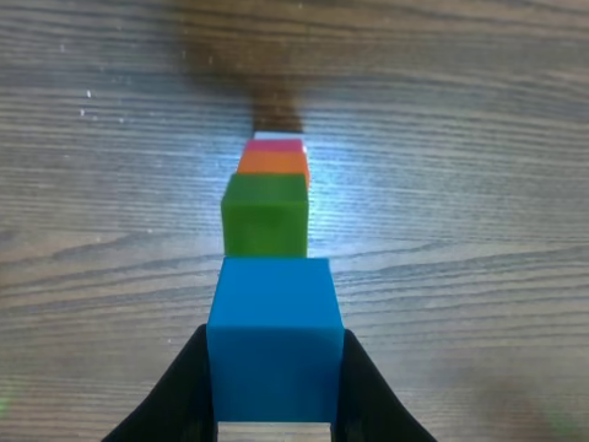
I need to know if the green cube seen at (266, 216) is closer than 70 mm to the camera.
No.
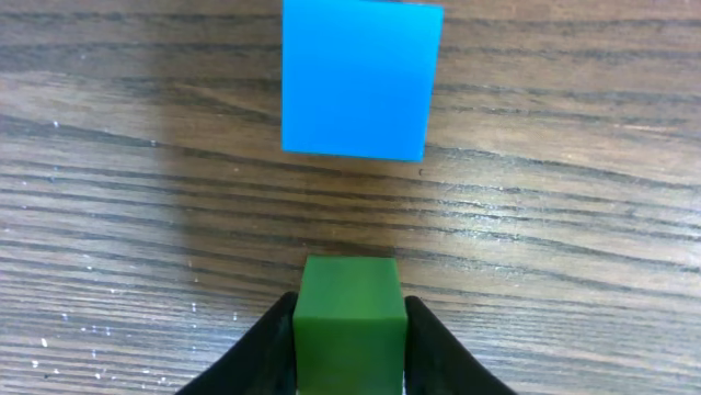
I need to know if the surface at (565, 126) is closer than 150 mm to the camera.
Yes.
